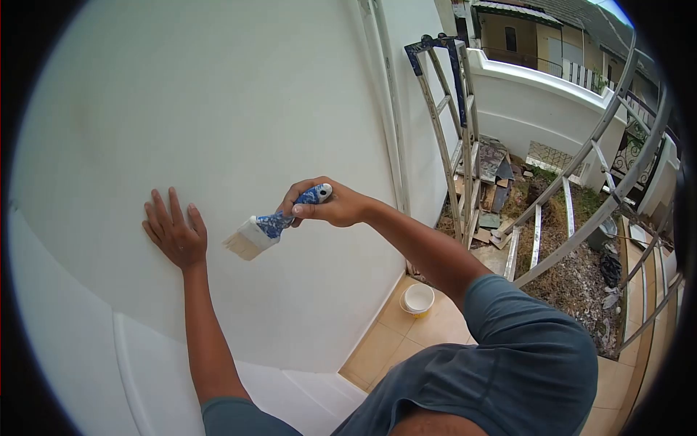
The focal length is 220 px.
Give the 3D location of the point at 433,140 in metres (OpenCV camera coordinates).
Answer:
(0.538, -0.526, 1.304)

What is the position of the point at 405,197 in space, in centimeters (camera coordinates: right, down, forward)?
(26.5, -12.1, 104.3)

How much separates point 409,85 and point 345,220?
832 mm

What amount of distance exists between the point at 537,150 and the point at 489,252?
317.3cm

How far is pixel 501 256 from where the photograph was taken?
4.954ft

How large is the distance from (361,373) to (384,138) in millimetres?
1388

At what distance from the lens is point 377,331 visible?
4.455 feet

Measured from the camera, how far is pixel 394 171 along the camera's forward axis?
0.899 m

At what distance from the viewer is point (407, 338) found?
134.0 cm

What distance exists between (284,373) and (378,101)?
3.499ft

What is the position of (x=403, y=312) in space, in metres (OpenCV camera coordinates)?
(0.355, 0.597, 1.376)

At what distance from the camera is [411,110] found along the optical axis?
0.914 metres

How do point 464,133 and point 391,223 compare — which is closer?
point 391,223

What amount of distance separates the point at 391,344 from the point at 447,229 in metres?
1.114

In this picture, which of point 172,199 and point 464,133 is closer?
point 172,199

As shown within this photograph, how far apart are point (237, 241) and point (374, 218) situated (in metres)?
0.227

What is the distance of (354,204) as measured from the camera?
0.316 m

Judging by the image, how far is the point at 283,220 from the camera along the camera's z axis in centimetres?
32.6

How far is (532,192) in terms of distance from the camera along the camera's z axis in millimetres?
1474

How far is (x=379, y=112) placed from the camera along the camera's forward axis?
0.714 meters
